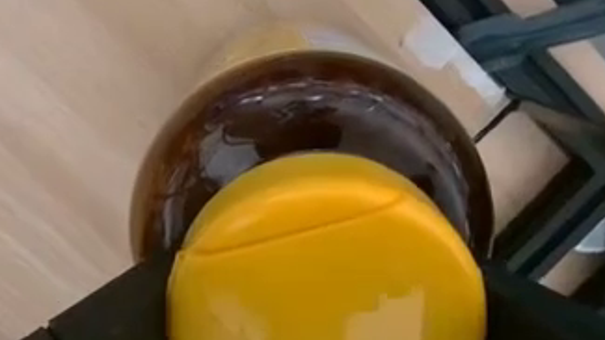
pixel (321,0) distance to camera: 21 cm
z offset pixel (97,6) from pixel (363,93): 9 cm
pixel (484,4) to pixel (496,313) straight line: 18 cm
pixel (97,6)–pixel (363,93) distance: 13 cm
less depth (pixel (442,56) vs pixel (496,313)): Pixel (496,313)
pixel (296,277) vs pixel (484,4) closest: Pixel (296,277)
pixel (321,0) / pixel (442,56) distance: 5 cm
